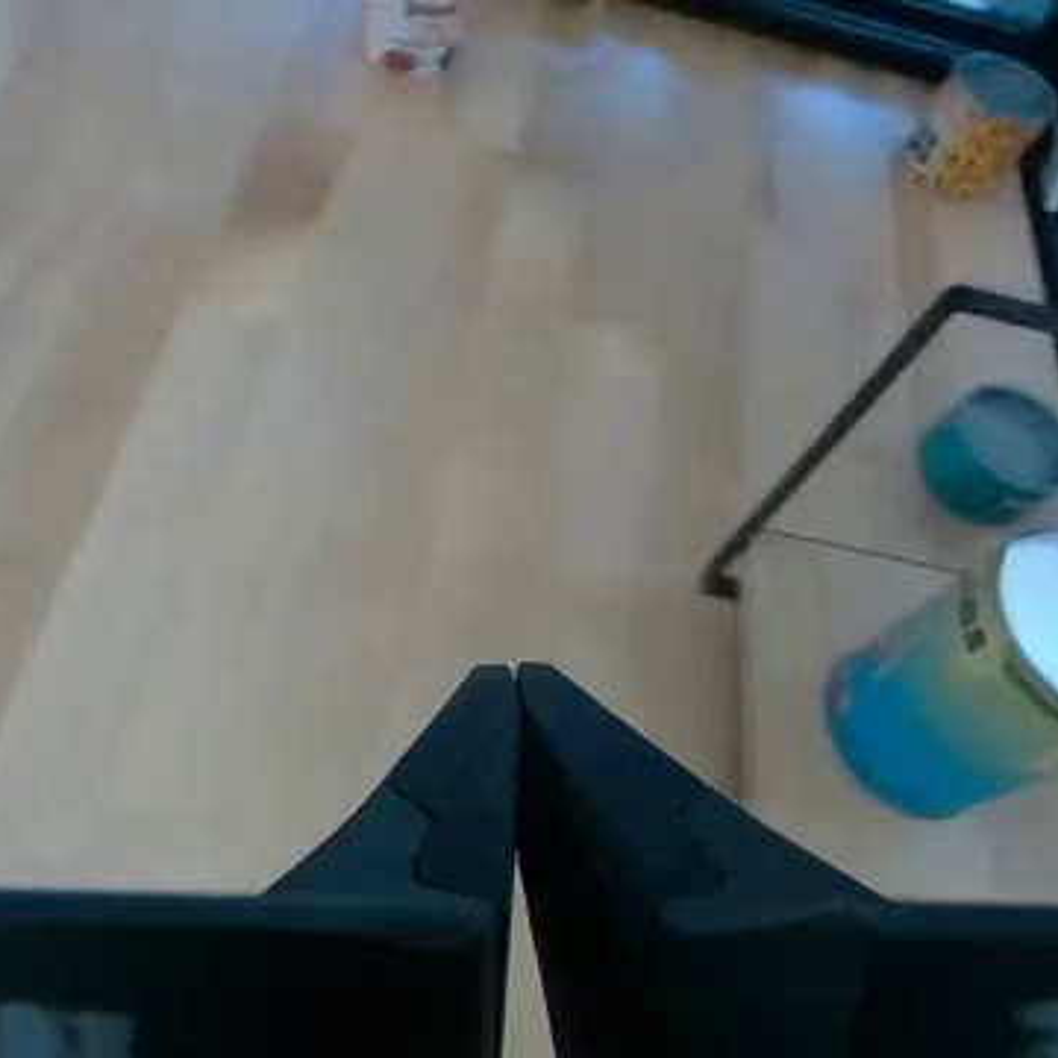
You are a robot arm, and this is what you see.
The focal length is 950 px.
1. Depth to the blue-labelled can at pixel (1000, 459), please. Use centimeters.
Roughly 45.2 centimetres.
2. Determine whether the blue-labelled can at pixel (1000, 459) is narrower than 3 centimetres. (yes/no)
No.
